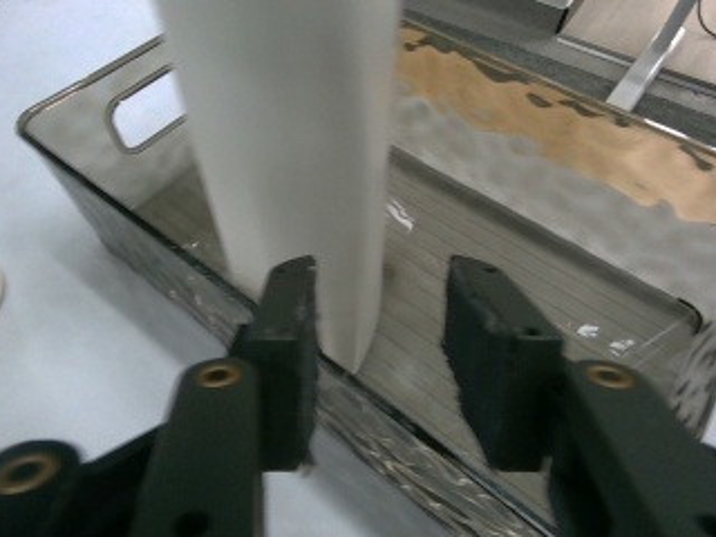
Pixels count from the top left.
i need the depth for the spot at column 549, row 121
A: 0.624 m B: 0.304 m C: 0.435 m D: 0.212 m
D
How far apart, point to point, are the spot at column 549, row 121 and the spot at column 137, row 112?
A: 0.237 m B: 0.154 m C: 0.100 m D: 0.065 m
A
Tell me the distance from the viewpoint to the spot at column 21, row 126.
A: 0.329 m B: 0.179 m
B
From this vantage point, how far off is the spot at column 421, row 74?
A: 0.147 m B: 0.236 m
B
Along the viewing direction, how far away is the spot at column 511, row 274?
A: 0.238 m B: 0.109 m
A
Estimate the camera's range to the spot at column 699, row 213.
A: 0.312 m B: 0.199 m
B
